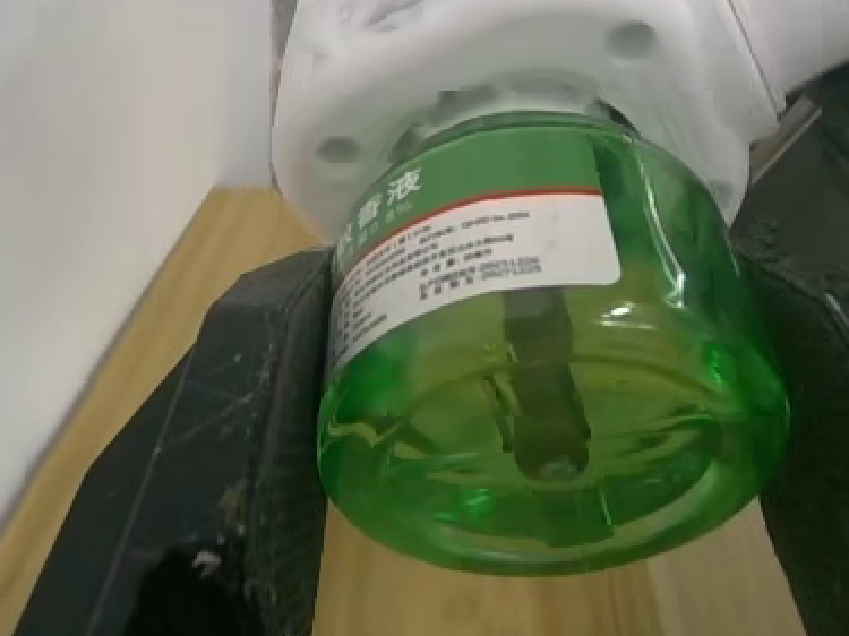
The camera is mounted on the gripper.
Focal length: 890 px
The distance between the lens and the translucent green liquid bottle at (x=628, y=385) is 6.9 centimetres.
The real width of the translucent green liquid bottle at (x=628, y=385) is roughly 3.6 centimetres.
